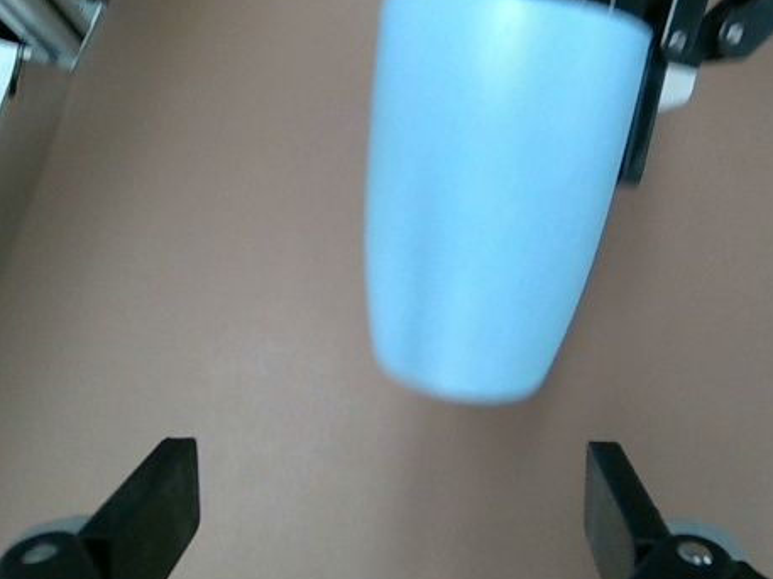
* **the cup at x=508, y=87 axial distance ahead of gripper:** 3 cm
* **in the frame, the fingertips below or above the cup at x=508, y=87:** Below
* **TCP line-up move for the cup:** Right: 3 cm, up: 9 cm
